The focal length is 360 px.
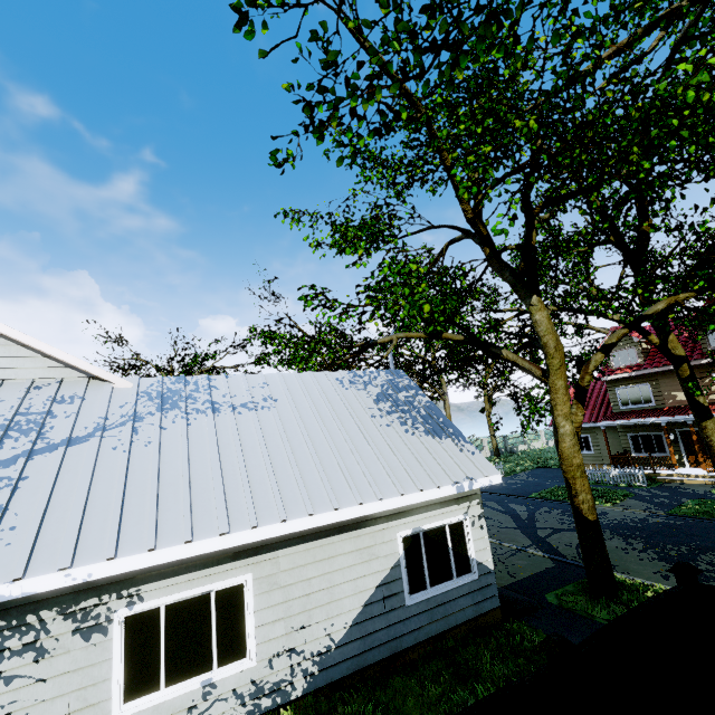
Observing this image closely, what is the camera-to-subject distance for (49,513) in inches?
215

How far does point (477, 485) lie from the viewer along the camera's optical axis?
8.23 meters

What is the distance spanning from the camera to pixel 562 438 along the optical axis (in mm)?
9172

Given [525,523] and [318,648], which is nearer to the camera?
[318,648]

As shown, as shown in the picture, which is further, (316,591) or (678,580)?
(316,591)

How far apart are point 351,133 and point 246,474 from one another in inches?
236

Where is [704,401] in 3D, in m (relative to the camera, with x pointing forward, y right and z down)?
(15.01, 14.56, 1.85)

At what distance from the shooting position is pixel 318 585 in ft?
21.9

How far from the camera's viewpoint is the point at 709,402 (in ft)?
64.7

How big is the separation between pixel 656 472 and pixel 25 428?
91.0 feet

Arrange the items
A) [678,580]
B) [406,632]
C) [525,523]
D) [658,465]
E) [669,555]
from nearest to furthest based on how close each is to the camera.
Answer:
[678,580]
[406,632]
[669,555]
[525,523]
[658,465]

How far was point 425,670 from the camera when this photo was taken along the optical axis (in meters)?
6.68

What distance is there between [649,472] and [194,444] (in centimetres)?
2487

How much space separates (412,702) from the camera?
580 cm

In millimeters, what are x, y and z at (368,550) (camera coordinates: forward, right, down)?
(7238, 215, 3902)

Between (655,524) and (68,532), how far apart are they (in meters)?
18.4

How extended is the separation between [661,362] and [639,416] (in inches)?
139

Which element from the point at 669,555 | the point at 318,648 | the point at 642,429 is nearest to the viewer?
the point at 318,648

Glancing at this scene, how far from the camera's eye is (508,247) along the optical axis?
39.4 feet

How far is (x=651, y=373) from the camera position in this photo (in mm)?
22141

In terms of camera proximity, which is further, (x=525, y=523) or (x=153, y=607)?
(x=525, y=523)

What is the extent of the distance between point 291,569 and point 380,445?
3.22 metres

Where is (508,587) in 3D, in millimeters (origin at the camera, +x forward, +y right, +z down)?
(9938, 4208, 6382)
